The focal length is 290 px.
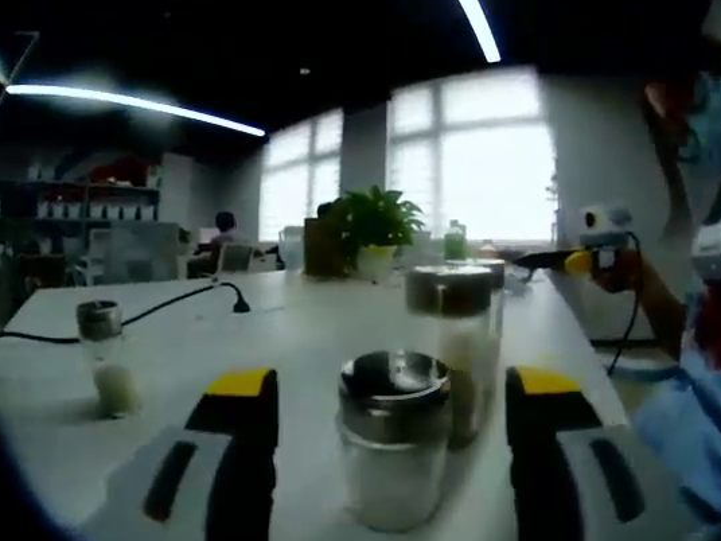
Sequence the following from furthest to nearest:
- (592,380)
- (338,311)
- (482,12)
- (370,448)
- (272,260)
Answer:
(272,260) → (482,12) → (338,311) → (592,380) → (370,448)

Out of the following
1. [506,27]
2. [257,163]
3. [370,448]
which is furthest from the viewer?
[257,163]

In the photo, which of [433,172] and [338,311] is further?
[433,172]

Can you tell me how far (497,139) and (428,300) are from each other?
2667 mm

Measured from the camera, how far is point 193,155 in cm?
440.8

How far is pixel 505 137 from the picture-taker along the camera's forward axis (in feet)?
7.014

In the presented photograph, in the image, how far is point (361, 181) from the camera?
3082 millimetres

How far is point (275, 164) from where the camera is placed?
4089 millimetres

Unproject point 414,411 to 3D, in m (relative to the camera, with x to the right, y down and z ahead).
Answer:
(0.017, 0.048, 0.085)

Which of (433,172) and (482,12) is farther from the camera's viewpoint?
(433,172)

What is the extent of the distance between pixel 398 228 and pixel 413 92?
2403 mm

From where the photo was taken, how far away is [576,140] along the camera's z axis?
5.708 feet

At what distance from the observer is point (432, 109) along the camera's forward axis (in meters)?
2.523

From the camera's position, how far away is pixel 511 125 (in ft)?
6.820

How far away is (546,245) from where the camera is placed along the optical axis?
2.042m

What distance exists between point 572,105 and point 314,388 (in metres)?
2.916

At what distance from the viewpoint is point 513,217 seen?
2194 mm

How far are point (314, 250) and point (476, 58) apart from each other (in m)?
2.690

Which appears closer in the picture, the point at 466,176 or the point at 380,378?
the point at 380,378

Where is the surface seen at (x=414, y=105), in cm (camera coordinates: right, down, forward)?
(55.5, -178.6, 263.3)

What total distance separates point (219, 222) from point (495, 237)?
279.5 centimetres

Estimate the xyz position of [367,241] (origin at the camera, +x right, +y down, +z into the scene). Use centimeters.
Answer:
(2.8, -11.1, 107.5)

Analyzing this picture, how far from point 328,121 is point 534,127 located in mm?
2600
